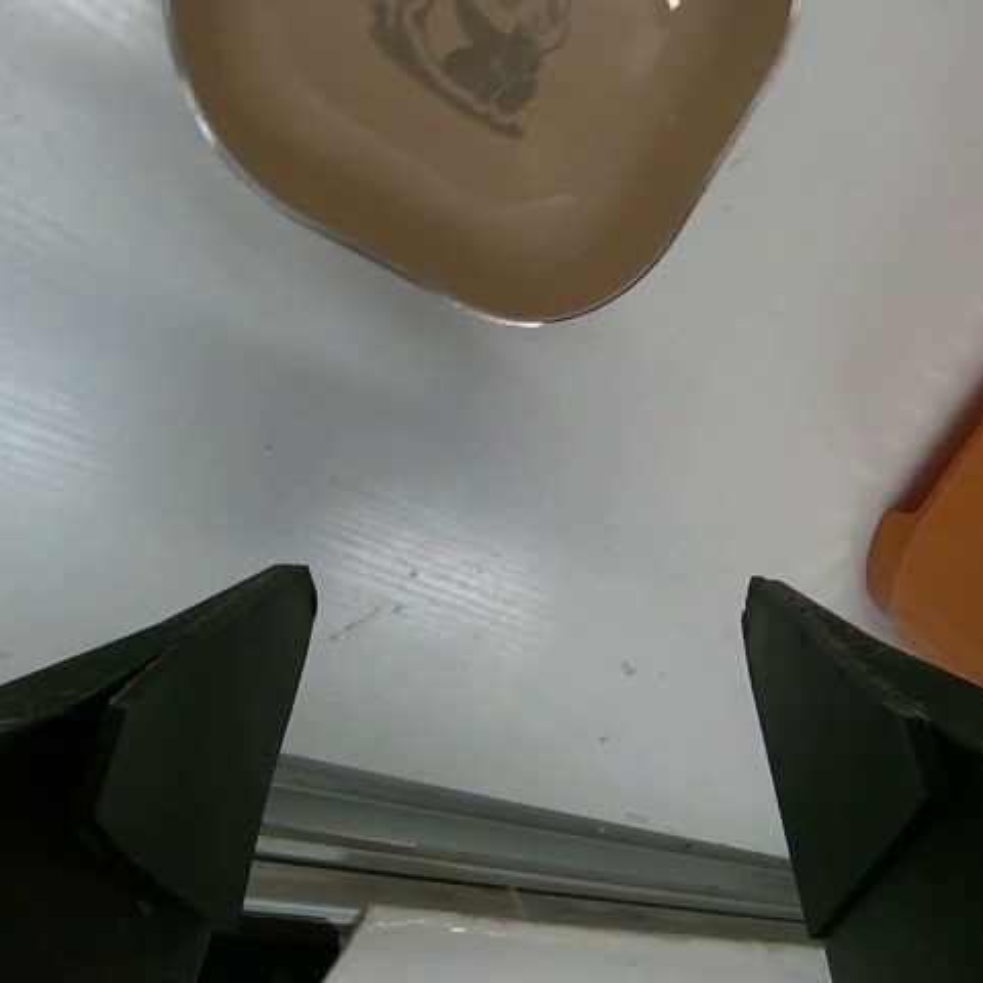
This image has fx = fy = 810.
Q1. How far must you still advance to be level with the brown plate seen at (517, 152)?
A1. 14.8 centimeters

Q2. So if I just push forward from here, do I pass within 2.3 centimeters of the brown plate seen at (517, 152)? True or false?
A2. True

